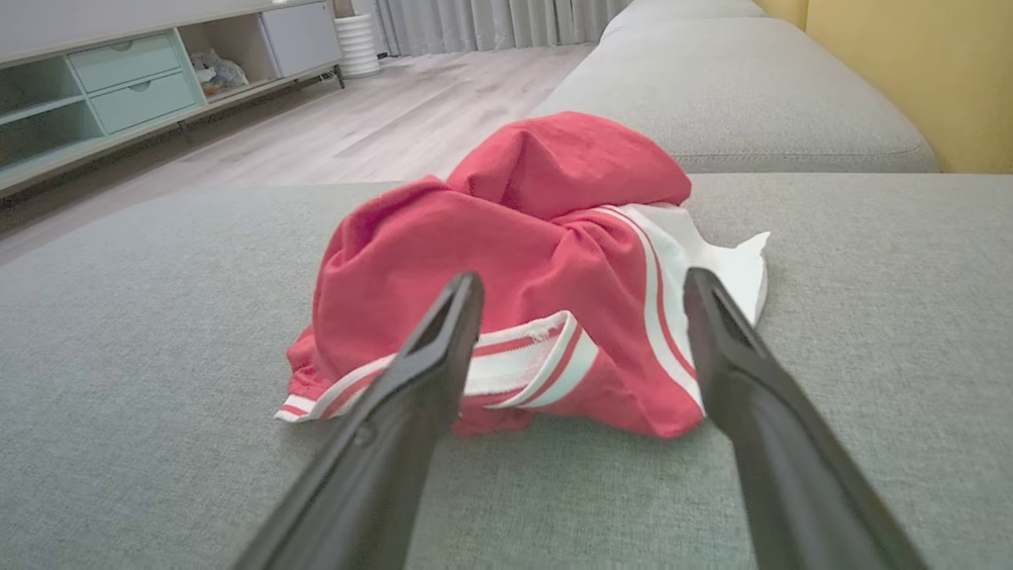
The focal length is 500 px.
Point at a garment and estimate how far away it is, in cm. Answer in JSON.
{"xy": [526, 266], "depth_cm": 19.9}
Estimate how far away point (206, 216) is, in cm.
46.2
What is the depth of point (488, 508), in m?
0.188
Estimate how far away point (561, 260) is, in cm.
19.9
